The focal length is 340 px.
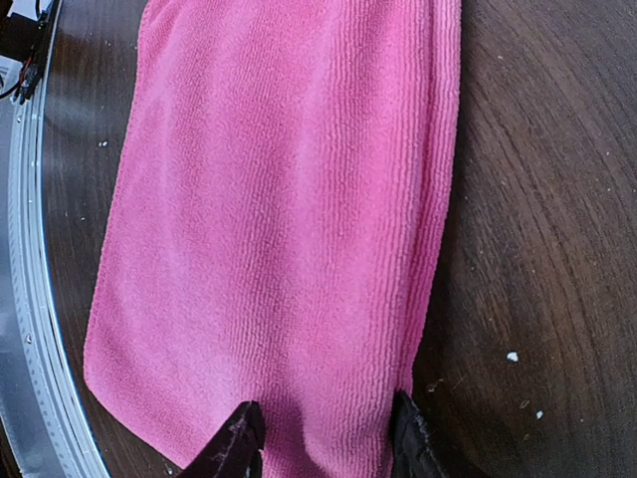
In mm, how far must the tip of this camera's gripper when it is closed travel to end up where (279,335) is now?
30

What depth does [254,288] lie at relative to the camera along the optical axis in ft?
0.322

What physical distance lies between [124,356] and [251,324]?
74 millimetres

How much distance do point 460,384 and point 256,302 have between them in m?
0.066

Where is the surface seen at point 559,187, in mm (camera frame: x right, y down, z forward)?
(67, -14, 78)

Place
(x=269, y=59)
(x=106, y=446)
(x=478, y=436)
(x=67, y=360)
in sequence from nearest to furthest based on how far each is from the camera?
1. (x=478, y=436)
2. (x=269, y=59)
3. (x=106, y=446)
4. (x=67, y=360)

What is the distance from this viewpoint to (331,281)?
0.090m

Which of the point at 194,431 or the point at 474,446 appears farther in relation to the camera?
the point at 194,431

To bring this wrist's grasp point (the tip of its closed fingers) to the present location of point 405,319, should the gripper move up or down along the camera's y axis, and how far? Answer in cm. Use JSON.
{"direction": "up", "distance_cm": 3.4}

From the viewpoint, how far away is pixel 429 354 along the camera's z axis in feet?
0.303

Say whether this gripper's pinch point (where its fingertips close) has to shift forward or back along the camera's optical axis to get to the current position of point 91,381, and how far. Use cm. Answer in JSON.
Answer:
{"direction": "forward", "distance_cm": 3.5}

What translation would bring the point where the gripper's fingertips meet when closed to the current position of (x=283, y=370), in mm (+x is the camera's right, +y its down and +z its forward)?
(-14, -15, 2)

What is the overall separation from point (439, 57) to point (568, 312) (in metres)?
0.081

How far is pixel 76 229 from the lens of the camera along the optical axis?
188 millimetres

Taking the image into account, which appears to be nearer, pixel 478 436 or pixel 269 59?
pixel 478 436

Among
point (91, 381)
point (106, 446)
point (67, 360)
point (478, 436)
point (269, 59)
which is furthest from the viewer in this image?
point (67, 360)

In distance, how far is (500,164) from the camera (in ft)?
0.283

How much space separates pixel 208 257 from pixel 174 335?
36 mm

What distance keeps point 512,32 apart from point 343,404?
0.405 feet

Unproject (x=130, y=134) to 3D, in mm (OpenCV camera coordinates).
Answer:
(-90, -48, 136)

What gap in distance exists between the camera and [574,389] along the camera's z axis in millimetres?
72

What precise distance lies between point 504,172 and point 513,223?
15 millimetres

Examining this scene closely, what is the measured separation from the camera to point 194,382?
0.109m

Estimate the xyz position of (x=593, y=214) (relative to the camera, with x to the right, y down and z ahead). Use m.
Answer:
(0.076, -0.006, 0.074)

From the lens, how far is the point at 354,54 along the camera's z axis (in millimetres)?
87

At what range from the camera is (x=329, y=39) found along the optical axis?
90 millimetres

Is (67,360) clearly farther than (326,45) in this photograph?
Yes
